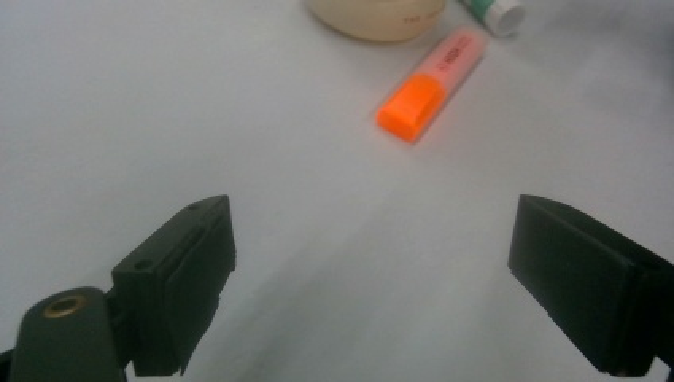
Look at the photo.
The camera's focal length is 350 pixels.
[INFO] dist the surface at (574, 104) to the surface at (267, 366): 24 cm
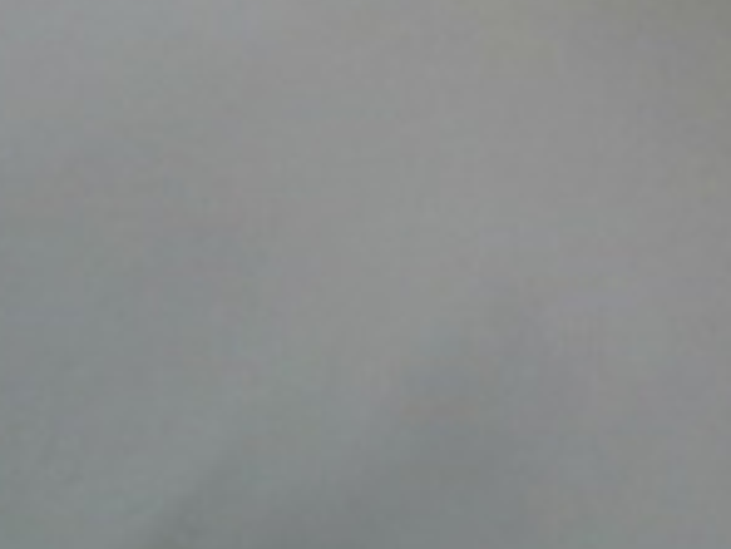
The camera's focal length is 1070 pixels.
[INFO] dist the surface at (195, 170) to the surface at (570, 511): 8 cm
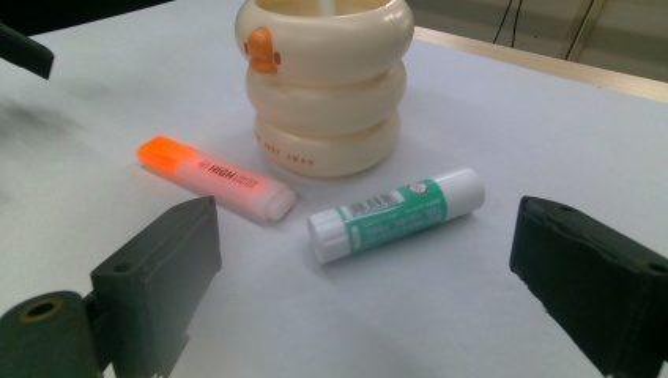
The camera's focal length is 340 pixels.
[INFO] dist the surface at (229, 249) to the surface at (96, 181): 12 cm
